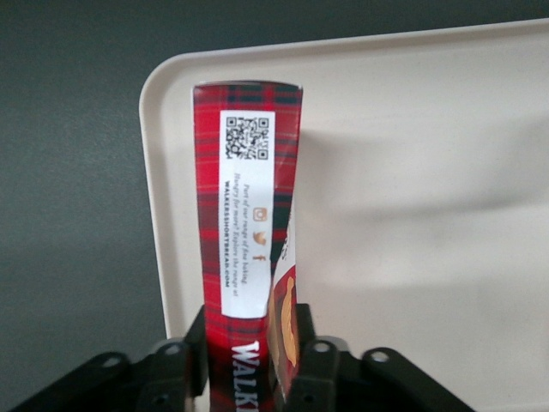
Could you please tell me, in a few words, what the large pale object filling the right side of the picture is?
A white tray
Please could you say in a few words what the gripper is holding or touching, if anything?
A red tartan Walkers shortbread box
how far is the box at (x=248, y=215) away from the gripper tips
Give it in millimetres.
72 millimetres
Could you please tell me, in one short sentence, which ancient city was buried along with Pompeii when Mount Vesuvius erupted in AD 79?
Herculaneum was also buried by the eruption of Mount Vesuvius in AD 79.
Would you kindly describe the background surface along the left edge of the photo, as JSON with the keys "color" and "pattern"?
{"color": "dark grey", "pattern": "plain"}
